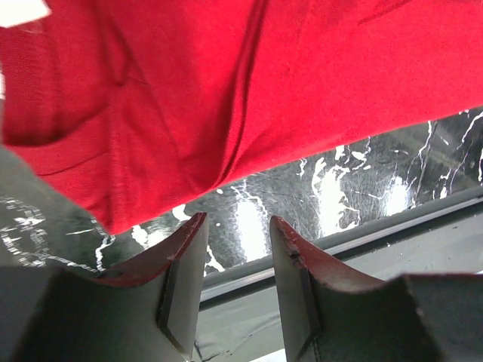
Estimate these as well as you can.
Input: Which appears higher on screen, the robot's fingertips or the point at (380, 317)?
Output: The robot's fingertips.
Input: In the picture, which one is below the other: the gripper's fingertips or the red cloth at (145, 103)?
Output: The gripper's fingertips.
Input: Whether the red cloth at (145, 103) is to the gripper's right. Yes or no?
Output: No.
